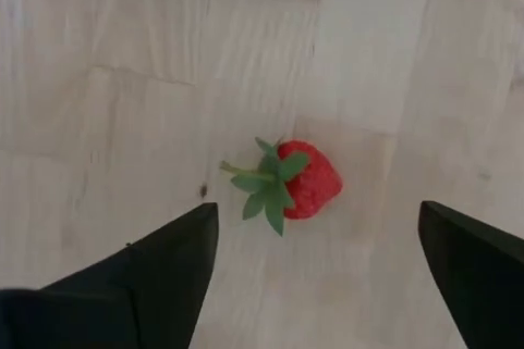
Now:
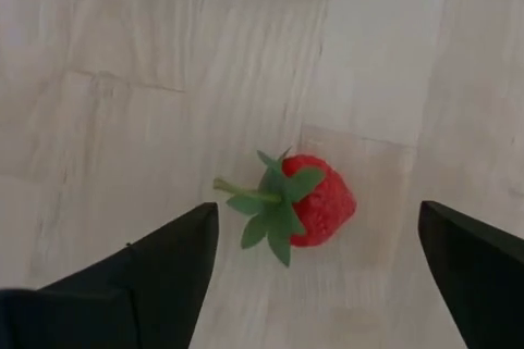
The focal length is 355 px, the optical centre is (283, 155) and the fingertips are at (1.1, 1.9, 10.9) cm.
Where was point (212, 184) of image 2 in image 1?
[218, 165]
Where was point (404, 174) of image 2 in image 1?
[386, 158]
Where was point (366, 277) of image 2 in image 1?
[351, 247]
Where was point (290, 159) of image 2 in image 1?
[284, 144]
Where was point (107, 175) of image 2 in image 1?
[127, 158]
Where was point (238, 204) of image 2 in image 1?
[239, 183]
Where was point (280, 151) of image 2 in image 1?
[276, 138]
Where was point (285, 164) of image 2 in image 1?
[280, 149]
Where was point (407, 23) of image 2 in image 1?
[392, 24]
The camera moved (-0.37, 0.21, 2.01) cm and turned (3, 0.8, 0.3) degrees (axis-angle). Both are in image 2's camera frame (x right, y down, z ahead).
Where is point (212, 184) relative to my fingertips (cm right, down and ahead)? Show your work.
Same point in image 1: (218, 165)
Lens distortion: small
Without the rotation = (218, 165) rotated by (-3, -0.8, -0.3) degrees = (213, 184)
Disparity in x = 213 - 212 = 1 px, too small to triangulate
Depth by eye ≈ 13.8 cm
Right of the camera = (x - centre x) × depth / focal length = (212 - 283) × 13.8 / 355 = -2.8 cm
Down from the camera = (y - centre y) × depth / focal length = (184 - 155) × 13.8 / 355 = 1.1 cm
Offset = (right, down, depth) - fingertips = (-2.8, 1.1, 13.8) - (1.1, 1.9, 10.9) = (-3.9, -0.8, 2.9) cm
Would the fingertips close on that exact spot? no
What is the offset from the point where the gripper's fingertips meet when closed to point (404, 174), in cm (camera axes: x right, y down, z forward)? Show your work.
Same point in image 1: (386, 158)
Lens distortion: small
Without the rotation = (386, 158) rotated by (-3, -0.8, -0.3) degrees = (381, 176)
Disparity in x = 381 - 404 = -23 px
Pixels from centre = 381 - 283 = 98 px
Depth = (focal length × move right - pixels from centre × move ahead) / disparity = (355 × (-0.37) - 98 × 2.01) / (-23) = (-131.35 - 196.98) / (-23) = -328.33 / (-23) = 14.3 cm
Right of the camera = (x - centre x) × depth / focal length = (404 - 283) × 14.3 / 355 = 4.9 cm
Down from the camera = (y - centre y) × depth / focal length = (174 - 155) × 14.3 / 355 = 0.8 cm
Offset = (right, down, depth) - fingertips = (4.9, 0.8, 14.3) - (1.1, 1.9, 10.9) = (3.8, -1.1, 3.4) cm
Would the fingertips close on that exact spot? no
